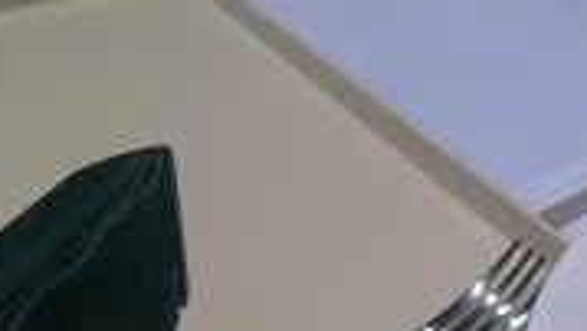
The surface at (27,70) has a depth from the camera of 397 millimetres.
Looking through the camera, the surface at (464,303) is about 236 millimetres away.
Between the surface at (50,86) and the surface at (204,273), the one that comes first in depth is the surface at (204,273).
In this image, the depth of the surface at (575,21) is roughly 425 millimetres.
Relative to the camera, the surface at (559,47) sits at a depth of 398 millimetres.
As far as I can tell, the surface at (575,11) is 437 millimetres from the camera.
